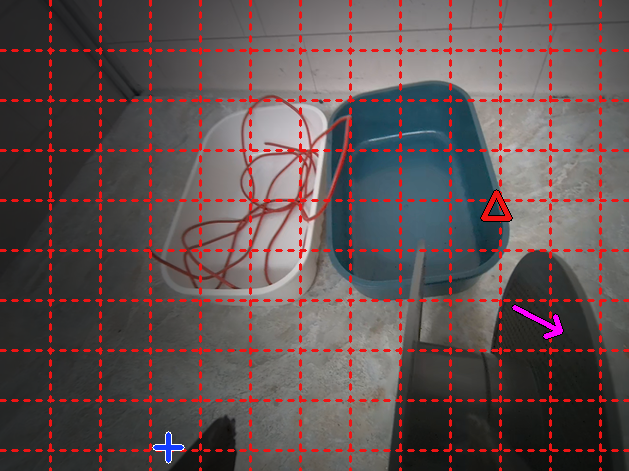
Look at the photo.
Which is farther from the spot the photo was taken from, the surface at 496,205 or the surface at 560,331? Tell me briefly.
The surface at 496,205 is the more distant one.
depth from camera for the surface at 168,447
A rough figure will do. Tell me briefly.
Looks like 0.32 m.
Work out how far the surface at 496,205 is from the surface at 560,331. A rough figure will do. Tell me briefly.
About 0.18 m.
